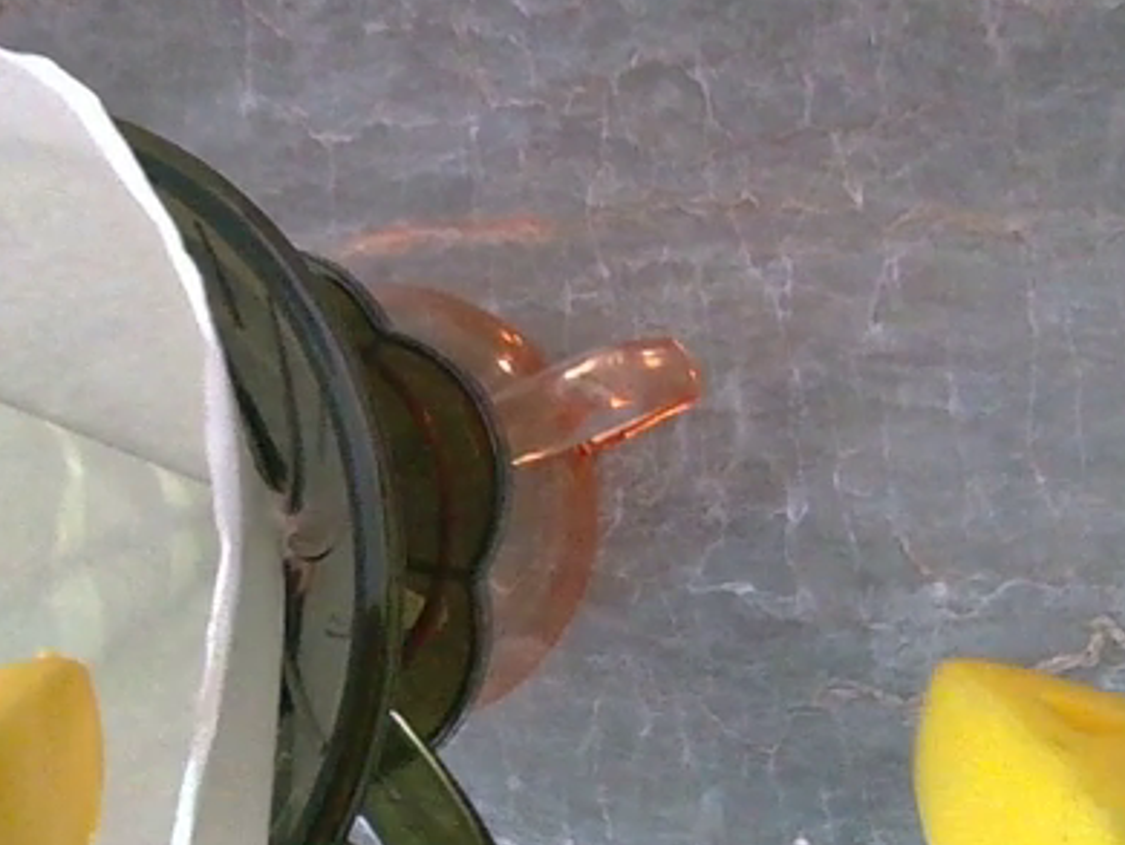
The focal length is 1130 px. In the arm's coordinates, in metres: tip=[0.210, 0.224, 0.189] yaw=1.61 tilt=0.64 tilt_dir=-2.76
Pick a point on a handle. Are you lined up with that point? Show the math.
Handle: at (604, 408)
Going straight down, the gripper lands at: (689, 550)
Offset right in the image ~ -0.018 m
Offset up in the image ~ 0.033 m
Image right, in the arm's axes = (cos(yaw), sin(yaw)) = (cos(1.61), sin(1.61)) = (-0.039, 0.999)
Image up, in the arm's axes = (-sin(yaw), cos(yaw)) = (-0.999, -0.039)
Move = offset right * image right + offset up * image up = -0.018 * (-0.039, 0.999) + 0.033 * (-0.999, -0.039) = (-0.032, -0.019) m
New position = tip + move = (0.210, 0.224) + (-0.032, -0.019) = (0.178, 0.205) m
Distance to move = sqrt((-0.032)**2 + (-0.019)**2) = 0.037 m
Lined up (within 0.02 m)? 0.037 >= 0.02, so no
